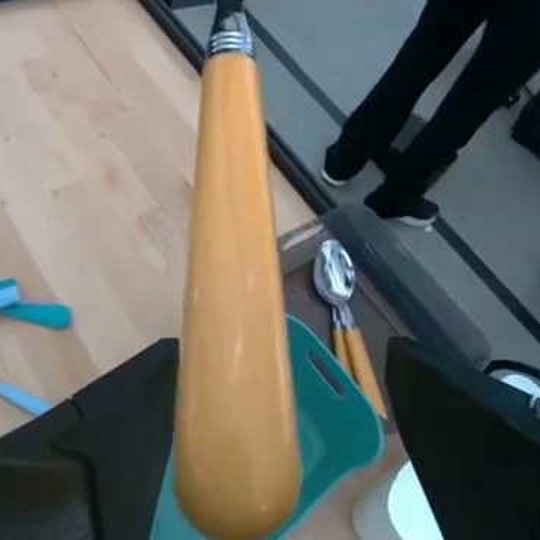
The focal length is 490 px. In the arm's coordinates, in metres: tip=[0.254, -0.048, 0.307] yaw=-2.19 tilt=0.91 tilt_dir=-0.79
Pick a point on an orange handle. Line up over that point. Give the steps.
Orange handle: at (237, 437)
Where the gripper would land: (156, 501)
Error right in the picture ≈ -0.017 m (measured in the arm's xy plane; from this camera angle, the point appears right of the landing spot)
Error up in the picture ≈ -0.024 m (measured in the arm's xy plane; from this camera angle, the point appears above the landing spot)
Picture right, in the arm's axes = (cos(yaw), sin(yaw)) = (cos(-2.19), sin(-2.19)) = (-0.580, -0.814)
Picture up, in the arm's axes = (-sin(yaw), cos(yaw)) = (0.814, -0.580)
Move = error right · picture right + error up · picture up = -0.017 · (-0.580, -0.814) + (-0.024) · (0.814, -0.580) = (-0.010, 0.028) m
Goal = tip + move = (0.254, -0.048) + (-0.010, 0.028) = (0.244, -0.020) m
Length of the move = √((-0.010)² + 0.028²) = 0.030 m
Lined up before the move (within 0.02 m)? 0.030 ≥ 0.02, so no
